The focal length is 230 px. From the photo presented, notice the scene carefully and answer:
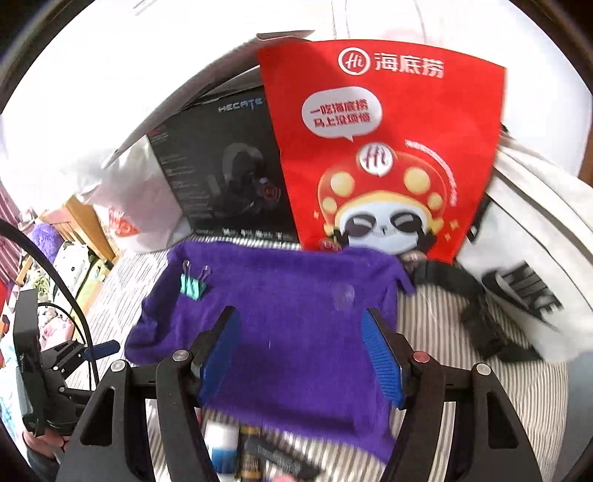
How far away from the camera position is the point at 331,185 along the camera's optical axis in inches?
9.38

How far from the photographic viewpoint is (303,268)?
299 millimetres

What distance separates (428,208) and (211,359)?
24.4 cm

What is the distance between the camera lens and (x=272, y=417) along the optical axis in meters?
0.188

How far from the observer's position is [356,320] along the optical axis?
255 mm

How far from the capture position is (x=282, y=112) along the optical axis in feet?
0.618

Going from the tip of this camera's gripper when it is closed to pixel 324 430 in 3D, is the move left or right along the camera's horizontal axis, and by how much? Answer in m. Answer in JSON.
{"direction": "right", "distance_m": 0.021}

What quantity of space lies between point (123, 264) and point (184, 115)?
0.374 metres

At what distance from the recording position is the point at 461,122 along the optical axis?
144 millimetres

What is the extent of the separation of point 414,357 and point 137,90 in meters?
0.268

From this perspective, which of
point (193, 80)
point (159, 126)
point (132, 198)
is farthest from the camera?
point (132, 198)

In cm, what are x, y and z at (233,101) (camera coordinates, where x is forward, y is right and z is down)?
(20.0, -7.4, -16.3)

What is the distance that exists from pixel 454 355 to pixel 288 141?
0.305 meters

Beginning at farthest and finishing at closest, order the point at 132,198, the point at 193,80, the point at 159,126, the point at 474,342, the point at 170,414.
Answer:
the point at 132,198, the point at 159,126, the point at 474,342, the point at 193,80, the point at 170,414

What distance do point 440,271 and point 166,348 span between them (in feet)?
1.271

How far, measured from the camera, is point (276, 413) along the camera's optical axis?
0.643ft

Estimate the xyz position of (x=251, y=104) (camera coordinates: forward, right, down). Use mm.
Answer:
(199, -52, -156)

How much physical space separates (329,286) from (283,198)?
12.9 cm

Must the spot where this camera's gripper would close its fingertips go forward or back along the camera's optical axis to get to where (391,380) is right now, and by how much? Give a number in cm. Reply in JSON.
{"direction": "back", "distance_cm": 6.0}

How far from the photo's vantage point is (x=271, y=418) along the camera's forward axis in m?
0.185

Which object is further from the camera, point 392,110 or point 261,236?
point 261,236

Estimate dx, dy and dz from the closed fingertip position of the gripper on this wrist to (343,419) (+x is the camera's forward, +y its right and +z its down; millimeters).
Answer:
(53, 42, 133)

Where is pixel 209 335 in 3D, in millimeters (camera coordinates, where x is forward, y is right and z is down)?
(83, -37, 34)

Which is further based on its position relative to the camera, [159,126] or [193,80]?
[159,126]

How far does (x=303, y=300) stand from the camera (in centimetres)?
28.5

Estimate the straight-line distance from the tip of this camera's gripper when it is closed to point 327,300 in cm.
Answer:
15.6

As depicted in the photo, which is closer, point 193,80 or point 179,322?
point 193,80
